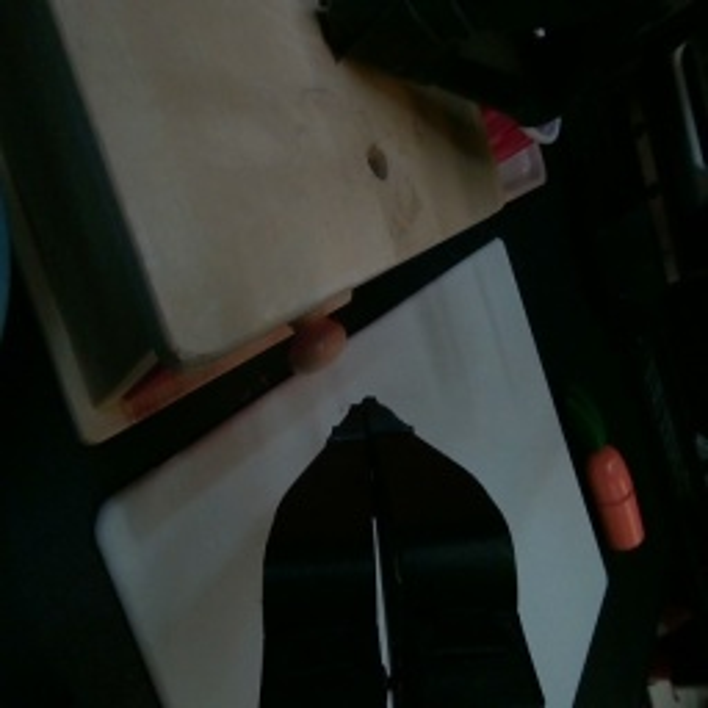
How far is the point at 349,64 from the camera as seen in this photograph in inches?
5.16

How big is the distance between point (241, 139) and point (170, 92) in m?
0.02

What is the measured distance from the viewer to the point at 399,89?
5.85 inches

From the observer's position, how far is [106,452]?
0.17m

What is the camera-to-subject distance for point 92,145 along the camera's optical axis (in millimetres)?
79

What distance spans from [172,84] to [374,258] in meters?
0.06

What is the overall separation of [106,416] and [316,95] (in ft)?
0.37

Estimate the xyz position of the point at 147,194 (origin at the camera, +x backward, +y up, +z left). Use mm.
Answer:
(-82, 24, 40)

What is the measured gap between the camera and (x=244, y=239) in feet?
0.32

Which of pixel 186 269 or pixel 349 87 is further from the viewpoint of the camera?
pixel 349 87

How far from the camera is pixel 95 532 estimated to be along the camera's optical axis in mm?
161

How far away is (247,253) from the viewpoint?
96 millimetres

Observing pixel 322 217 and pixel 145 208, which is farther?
pixel 322 217

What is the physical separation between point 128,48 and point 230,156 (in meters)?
0.02

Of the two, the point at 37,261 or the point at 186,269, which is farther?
the point at 37,261

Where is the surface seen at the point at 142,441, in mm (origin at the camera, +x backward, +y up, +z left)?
(-178, -25, 89)

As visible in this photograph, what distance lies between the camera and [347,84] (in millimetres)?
129
